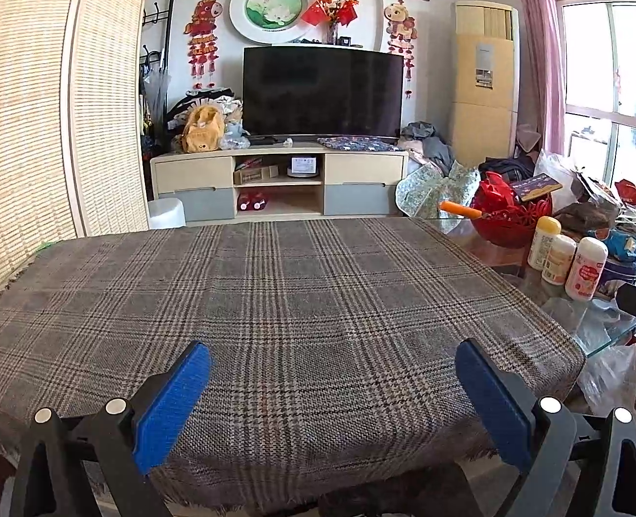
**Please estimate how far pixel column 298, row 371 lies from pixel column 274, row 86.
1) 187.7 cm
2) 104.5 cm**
1)

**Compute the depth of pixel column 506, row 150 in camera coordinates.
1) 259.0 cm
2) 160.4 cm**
2)

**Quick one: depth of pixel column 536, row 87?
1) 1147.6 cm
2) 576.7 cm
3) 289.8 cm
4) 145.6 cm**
4)

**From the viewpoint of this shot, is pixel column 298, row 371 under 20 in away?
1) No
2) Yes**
2)

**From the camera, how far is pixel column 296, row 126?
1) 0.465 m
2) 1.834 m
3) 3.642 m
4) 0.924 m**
2)

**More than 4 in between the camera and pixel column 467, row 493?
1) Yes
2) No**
1)

